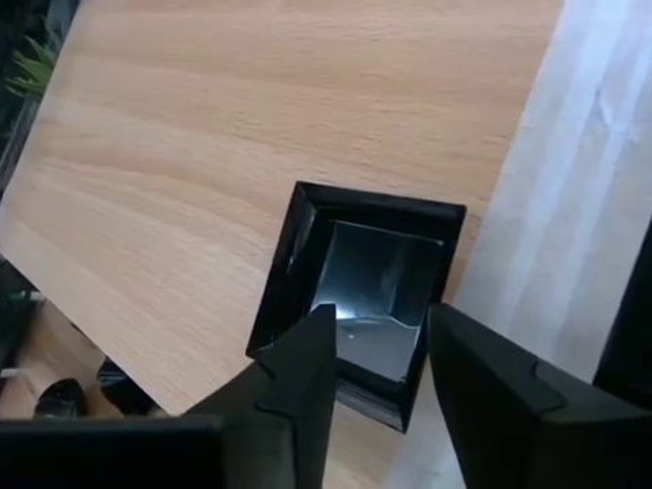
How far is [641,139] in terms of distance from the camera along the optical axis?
107 millimetres

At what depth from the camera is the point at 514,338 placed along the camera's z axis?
0.378 feet

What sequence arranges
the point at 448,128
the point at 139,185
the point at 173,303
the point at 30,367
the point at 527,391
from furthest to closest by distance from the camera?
1. the point at 30,367
2. the point at 139,185
3. the point at 173,303
4. the point at 448,128
5. the point at 527,391

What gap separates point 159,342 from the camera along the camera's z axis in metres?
0.200

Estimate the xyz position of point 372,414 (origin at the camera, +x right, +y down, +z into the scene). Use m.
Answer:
(0.014, 0.052, 0.133)

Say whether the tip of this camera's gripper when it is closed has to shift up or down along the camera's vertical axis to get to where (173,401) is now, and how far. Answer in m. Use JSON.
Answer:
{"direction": "down", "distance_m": 0.047}

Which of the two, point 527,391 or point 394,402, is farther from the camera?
point 394,402

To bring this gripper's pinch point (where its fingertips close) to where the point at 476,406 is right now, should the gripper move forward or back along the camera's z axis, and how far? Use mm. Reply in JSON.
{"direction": "back", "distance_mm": 33}

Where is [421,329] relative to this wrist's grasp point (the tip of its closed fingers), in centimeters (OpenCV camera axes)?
(1.2, 0.6, 1.6)

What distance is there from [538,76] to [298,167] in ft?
0.294

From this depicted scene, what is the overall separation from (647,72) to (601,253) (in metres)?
0.049

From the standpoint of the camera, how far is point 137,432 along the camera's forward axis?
0.115 feet

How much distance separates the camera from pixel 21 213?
1.031 ft

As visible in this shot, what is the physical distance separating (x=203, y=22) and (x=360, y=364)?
20.0 cm

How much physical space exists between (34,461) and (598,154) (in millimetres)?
129

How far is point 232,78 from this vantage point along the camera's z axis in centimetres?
21.0

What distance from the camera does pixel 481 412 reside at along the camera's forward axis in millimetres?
73

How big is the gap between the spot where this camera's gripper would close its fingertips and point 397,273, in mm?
27

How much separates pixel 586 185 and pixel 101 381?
1.484 ft

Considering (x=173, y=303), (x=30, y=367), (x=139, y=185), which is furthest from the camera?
(x=30, y=367)

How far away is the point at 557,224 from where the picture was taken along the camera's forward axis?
0.377 feet

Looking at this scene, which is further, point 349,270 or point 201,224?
point 201,224

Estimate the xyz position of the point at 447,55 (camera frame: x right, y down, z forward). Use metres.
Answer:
(0.041, -0.064, 0.145)

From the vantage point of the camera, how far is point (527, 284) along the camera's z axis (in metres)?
0.116

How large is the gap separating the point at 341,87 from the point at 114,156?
0.155 m

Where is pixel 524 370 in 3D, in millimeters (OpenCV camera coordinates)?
(32, 20, 68)
